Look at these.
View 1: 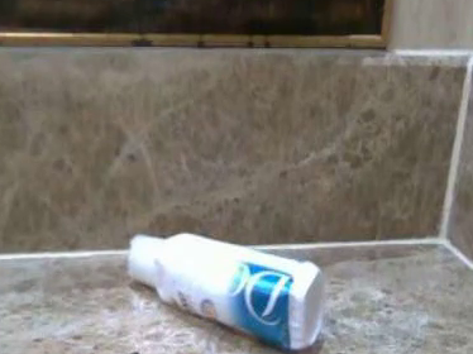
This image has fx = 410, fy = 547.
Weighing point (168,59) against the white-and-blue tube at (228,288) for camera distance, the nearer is the white-and-blue tube at (228,288).
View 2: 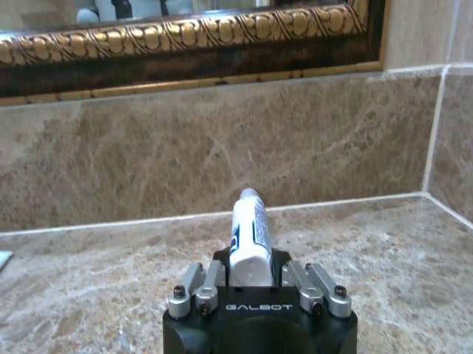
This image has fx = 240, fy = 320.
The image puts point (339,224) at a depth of 28.2 centimeters.
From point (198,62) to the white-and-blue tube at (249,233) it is 15.7 centimeters.
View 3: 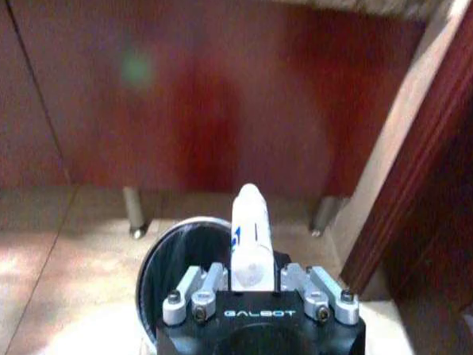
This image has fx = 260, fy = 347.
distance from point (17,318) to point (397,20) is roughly 100.2 centimeters
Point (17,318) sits 65.1 centimeters from the camera.
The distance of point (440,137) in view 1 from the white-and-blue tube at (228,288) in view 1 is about 22.8 centimeters.
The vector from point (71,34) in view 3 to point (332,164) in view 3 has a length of 62.1 centimeters.
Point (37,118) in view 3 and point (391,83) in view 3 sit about 77.2 centimeters from each other.
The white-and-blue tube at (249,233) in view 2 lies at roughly 20.7 centimeters from the camera.
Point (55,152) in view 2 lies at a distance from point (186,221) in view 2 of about 17.3 centimeters.
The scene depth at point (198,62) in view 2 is 26.9 centimeters.
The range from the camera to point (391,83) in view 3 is 56.1 centimeters.
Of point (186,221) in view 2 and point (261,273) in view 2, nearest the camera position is point (261,273) in view 2.
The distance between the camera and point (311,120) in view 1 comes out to 34.1 centimeters.
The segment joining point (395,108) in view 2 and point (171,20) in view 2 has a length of 27.2 centimeters.
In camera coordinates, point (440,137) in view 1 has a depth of 36.0 centimeters.
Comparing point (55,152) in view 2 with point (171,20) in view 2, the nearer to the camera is point (171,20) in view 2.
